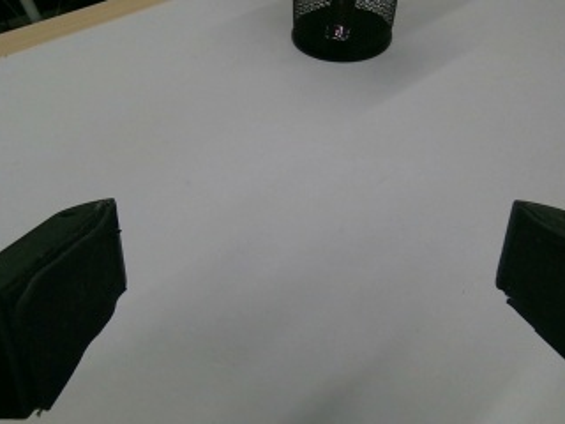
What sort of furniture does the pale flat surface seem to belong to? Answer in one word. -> Table
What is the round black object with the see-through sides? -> It looks like a mesh pen holder.
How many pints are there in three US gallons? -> There are 24 pints in three US gallons.
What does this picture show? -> A gripper's two dark fingers are held over a mostly bare white surface, with the lower part of a black mesh holder at the top.
Which has the lower depth value, the spot at (267, 370) or the spot at (426, 131)? Reply in plain English. -> Between the spot at (267, 370) and the spot at (426, 131), the lens is nearest to the spot at (267, 370).
Judging from the image, how far is the cup at (343, 29) from the spot at (216, 75)? [millimetres] Reply in plain English. -> Going straight from the cup at (343, 29) to the spot at (216, 75) covers 101 mm.
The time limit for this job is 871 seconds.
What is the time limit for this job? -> 871 seconds
